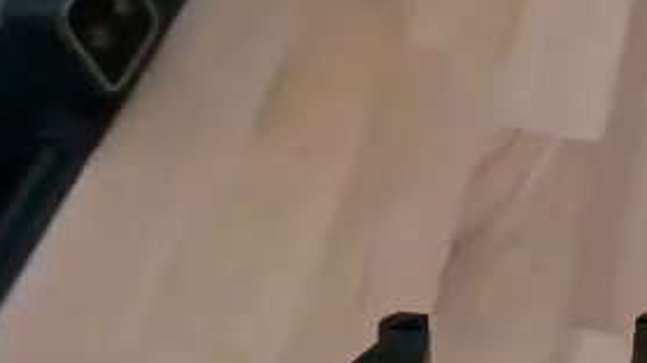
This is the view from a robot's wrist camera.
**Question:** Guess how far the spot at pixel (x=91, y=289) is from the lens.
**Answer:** Approximately 28.3 centimetres.

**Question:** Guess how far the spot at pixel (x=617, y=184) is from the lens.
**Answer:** Approximately 27.1 centimetres.

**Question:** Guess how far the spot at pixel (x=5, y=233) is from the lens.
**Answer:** Approximately 30.3 centimetres.

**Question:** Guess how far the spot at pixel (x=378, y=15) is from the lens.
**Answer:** Approximately 33.8 centimetres.

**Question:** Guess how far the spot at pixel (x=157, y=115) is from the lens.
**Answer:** Approximately 32.4 centimetres.

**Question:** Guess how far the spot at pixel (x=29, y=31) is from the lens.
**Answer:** Approximately 29.4 centimetres.

